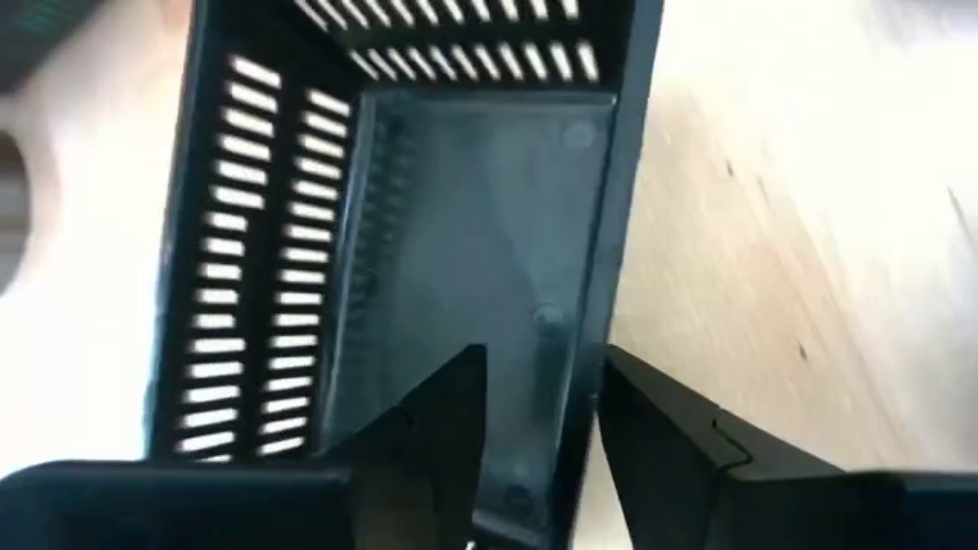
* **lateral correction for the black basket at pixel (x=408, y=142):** left
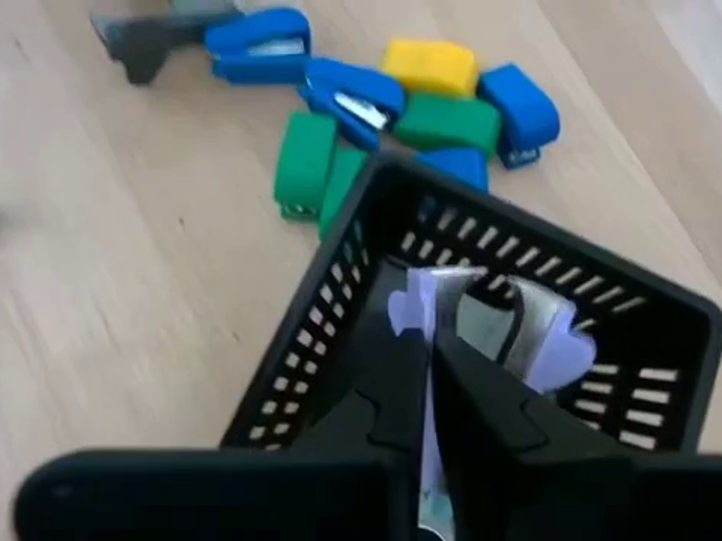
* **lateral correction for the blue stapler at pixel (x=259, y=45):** left
